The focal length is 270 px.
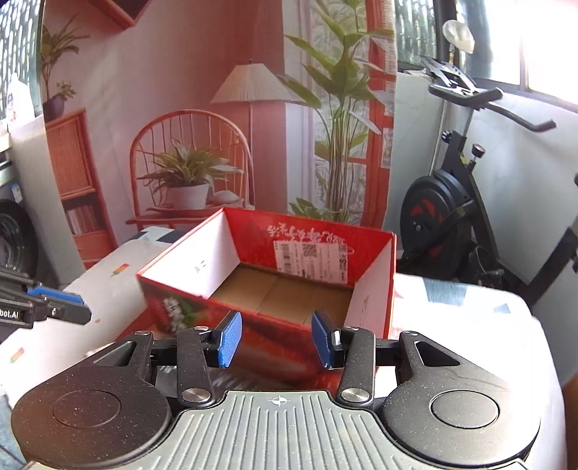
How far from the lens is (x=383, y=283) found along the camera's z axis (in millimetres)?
323

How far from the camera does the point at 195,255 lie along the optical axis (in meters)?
0.428

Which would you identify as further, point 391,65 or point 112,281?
point 391,65

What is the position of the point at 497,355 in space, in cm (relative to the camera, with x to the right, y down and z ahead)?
(36.5, 16.9, 30.8)

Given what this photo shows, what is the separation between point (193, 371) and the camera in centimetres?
6.8

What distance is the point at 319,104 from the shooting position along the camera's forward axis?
76.5 cm

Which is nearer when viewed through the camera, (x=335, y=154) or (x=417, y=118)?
(x=335, y=154)

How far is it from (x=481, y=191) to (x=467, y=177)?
334 millimetres

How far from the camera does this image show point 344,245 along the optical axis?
43.5 cm

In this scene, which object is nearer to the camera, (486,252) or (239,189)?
(486,252)

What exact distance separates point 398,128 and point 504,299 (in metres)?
1.006

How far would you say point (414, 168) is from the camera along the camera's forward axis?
48.67 inches

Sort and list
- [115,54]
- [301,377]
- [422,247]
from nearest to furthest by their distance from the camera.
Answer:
1. [301,377]
2. [115,54]
3. [422,247]

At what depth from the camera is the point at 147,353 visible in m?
0.075

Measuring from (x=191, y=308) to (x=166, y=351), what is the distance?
22.3 cm

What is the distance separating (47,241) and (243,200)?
1197 mm

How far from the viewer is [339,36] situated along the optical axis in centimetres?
64.2

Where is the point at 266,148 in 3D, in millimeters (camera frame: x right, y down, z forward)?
(-30, -338, 829)

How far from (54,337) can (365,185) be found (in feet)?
3.358

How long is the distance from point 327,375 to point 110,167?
0.904 meters

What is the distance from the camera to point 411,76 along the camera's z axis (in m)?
0.993

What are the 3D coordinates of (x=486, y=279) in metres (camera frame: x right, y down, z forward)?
(0.575, 0.074, 0.571)

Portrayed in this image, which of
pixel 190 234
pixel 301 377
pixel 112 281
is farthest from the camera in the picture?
pixel 112 281
